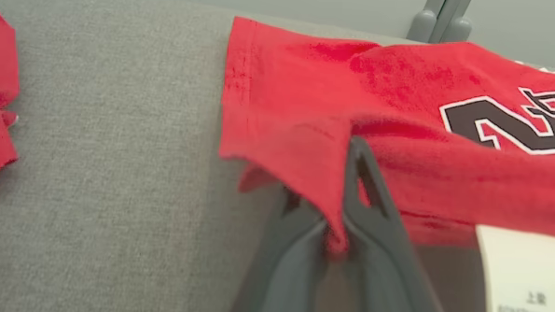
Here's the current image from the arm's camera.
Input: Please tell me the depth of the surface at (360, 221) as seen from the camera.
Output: 7.8 cm or so.
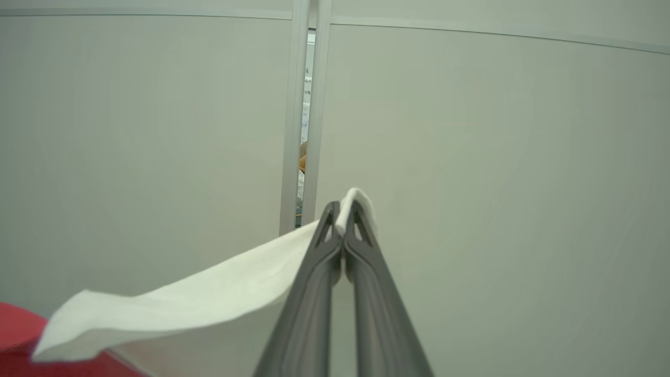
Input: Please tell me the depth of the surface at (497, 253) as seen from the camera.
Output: 62.5 cm or so.
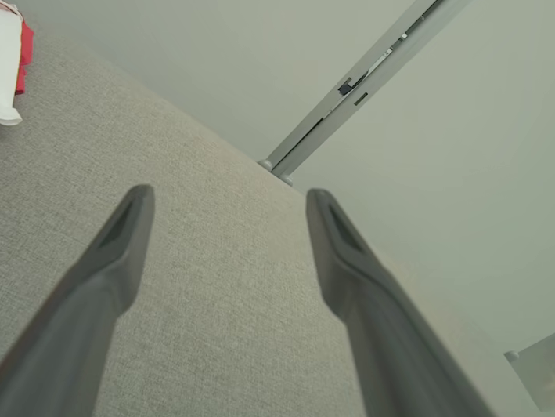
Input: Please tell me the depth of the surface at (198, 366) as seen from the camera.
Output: 24.4 cm or so.
